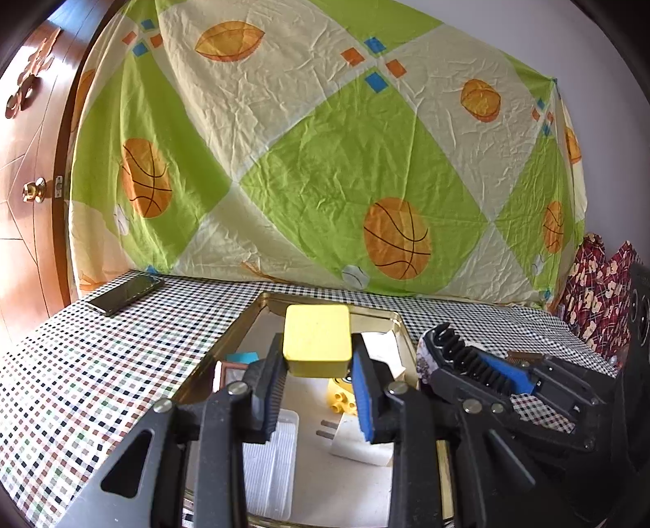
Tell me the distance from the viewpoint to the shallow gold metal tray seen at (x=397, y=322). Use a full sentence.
The camera sees the shallow gold metal tray seen at (x=397, y=322) at a depth of 319mm.
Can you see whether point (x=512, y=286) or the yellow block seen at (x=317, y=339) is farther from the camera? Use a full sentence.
Between point (x=512, y=286) and the yellow block seen at (x=317, y=339), the one lying at greater depth is point (x=512, y=286).
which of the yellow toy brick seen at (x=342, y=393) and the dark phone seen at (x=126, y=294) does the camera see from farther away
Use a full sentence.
Of the yellow toy brick seen at (x=342, y=393) and the dark phone seen at (x=126, y=294), the more remote from the camera is the dark phone.
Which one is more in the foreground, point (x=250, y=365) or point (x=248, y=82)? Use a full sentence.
Checking point (x=250, y=365) against point (x=248, y=82), the one with less depth is point (x=250, y=365).
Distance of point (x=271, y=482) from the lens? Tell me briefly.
Point (x=271, y=482) is at a depth of 104mm.
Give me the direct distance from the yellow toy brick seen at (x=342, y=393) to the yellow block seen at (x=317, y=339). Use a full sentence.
The estimated distance from the yellow block seen at (x=317, y=339) to the yellow toy brick seen at (x=342, y=393) is 122mm.
